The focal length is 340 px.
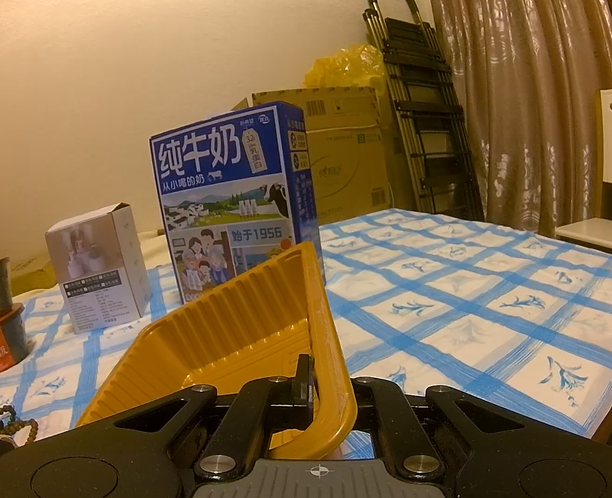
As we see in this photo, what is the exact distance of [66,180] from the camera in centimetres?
107.4

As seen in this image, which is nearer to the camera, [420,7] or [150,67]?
[150,67]

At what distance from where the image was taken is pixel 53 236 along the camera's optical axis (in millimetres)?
450

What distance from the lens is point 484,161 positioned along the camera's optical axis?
5.275ft

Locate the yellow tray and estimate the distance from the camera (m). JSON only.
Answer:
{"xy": [245, 322], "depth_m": 0.338}

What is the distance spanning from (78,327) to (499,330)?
2.040ft

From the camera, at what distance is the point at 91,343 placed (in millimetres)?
442

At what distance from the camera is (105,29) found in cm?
102.7

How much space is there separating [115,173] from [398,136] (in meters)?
1.200

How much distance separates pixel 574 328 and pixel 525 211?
1.402 m

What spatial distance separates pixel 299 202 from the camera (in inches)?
17.66

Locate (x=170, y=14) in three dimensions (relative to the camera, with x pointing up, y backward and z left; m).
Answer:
(0.996, -1.130, 0.568)

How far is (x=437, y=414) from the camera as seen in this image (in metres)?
0.071

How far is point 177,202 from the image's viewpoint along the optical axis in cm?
49.3

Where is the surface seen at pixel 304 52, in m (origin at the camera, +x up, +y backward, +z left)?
(0.889, -1.391, 0.014)

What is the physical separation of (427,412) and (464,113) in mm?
1920

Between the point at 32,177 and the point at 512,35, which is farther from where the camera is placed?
the point at 512,35

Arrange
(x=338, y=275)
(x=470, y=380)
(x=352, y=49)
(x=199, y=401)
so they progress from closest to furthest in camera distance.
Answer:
(x=199, y=401)
(x=470, y=380)
(x=338, y=275)
(x=352, y=49)
